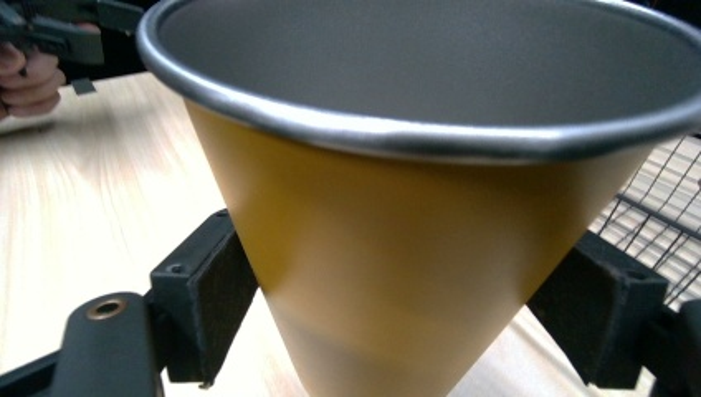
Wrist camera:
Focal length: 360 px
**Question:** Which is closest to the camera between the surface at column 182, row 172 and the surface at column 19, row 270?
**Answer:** surface at column 19, row 270

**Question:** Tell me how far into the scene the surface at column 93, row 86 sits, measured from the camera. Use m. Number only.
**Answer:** 0.446

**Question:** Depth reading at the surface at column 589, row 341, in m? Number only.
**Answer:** 0.069

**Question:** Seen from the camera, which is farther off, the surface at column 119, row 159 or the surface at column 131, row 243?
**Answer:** surface at column 119, row 159

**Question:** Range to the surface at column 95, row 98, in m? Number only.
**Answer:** 0.424

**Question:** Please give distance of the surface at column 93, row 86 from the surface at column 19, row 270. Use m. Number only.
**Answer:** 0.307

